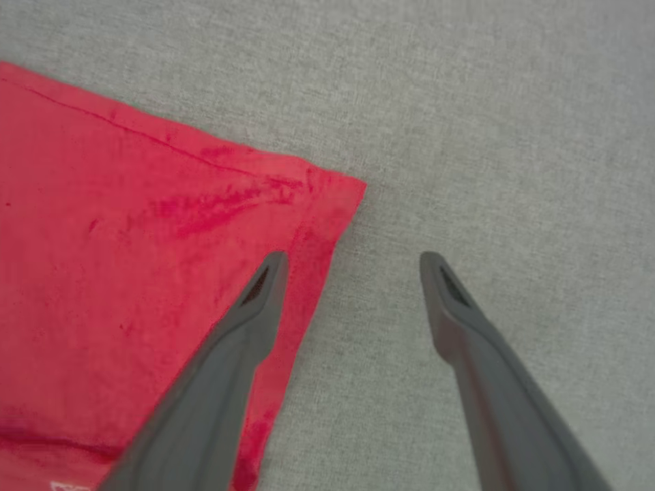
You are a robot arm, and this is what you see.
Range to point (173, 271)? 14.6 centimeters from the camera.
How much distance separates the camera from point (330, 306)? I'd say 15.3 centimeters.
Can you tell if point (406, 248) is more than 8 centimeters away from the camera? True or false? True.
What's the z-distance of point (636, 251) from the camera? Approximately 16.6 centimeters.
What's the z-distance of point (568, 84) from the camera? About 16.1 centimeters from the camera.
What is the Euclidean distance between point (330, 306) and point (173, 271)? Around 7.0 centimeters.
